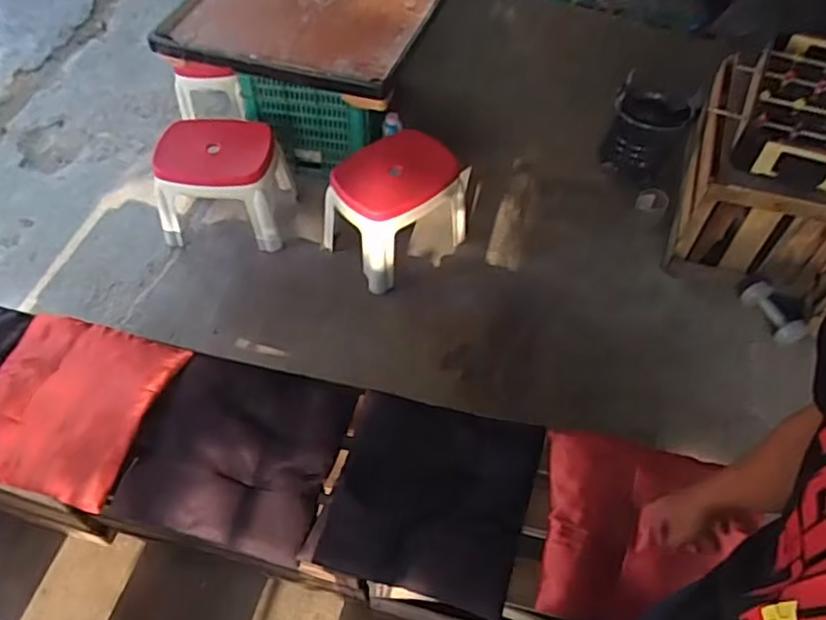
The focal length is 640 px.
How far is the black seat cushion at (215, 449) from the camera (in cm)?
122.6
